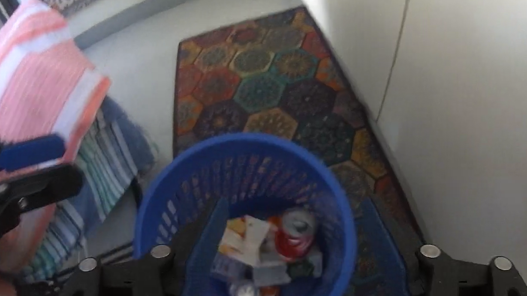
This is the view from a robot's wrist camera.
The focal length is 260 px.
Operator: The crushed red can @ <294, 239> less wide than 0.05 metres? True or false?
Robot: False
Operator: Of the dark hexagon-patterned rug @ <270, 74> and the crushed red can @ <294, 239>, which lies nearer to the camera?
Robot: Should be the crushed red can.
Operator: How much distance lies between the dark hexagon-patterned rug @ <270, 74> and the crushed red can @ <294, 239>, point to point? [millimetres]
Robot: I'd say 472 millimetres.
